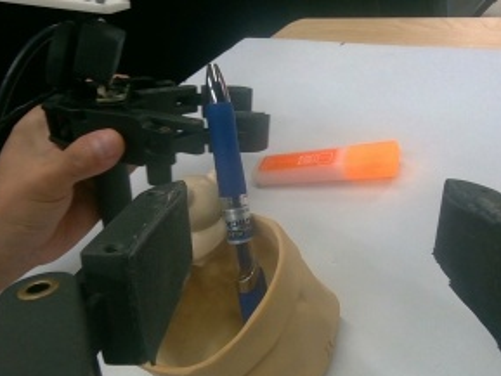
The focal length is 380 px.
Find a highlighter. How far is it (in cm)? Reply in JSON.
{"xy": [363, 160], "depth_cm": 26.1}
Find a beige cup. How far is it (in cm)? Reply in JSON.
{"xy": [248, 368], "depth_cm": 13.5}
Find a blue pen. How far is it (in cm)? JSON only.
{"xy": [219, 110], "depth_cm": 15.0}
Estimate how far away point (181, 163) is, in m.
0.380
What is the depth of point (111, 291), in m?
0.069
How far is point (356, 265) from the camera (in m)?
0.224
